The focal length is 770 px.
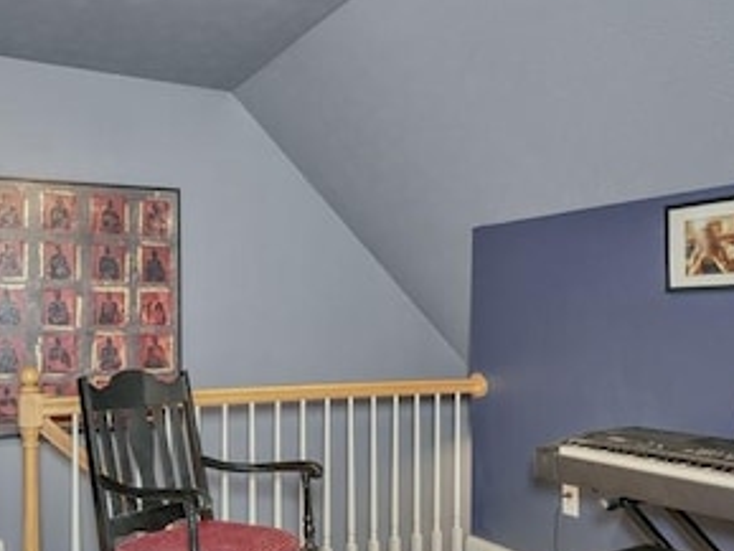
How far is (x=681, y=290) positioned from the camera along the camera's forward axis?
2.97 m

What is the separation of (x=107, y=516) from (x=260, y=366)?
194 centimetres

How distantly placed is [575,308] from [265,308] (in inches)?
68.0

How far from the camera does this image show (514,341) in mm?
3653

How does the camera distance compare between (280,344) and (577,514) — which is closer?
(577,514)

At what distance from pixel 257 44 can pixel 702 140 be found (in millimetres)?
1925

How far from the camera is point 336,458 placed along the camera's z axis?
452 centimetres

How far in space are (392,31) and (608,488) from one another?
6.13ft

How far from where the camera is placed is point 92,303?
3.79m

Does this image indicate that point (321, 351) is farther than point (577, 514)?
Yes

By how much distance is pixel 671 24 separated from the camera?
8.03 ft

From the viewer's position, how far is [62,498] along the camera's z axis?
3510 millimetres

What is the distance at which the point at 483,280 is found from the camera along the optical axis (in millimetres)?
3799

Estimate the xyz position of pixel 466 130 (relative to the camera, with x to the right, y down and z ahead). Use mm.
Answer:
(388, -581, 3297)

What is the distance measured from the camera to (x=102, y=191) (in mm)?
3855

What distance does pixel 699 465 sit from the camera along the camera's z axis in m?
2.24

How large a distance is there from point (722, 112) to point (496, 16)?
0.79 meters

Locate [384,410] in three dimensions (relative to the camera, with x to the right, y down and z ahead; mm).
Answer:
(91, 808, 4590)

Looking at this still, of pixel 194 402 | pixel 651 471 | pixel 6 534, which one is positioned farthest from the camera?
pixel 6 534

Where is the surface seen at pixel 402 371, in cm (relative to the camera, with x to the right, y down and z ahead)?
(20, 60, 473)

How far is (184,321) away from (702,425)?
249 centimetres

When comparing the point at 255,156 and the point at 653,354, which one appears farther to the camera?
the point at 255,156

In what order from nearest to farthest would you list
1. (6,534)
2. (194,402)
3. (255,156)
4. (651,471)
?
(651,471) → (194,402) → (6,534) → (255,156)
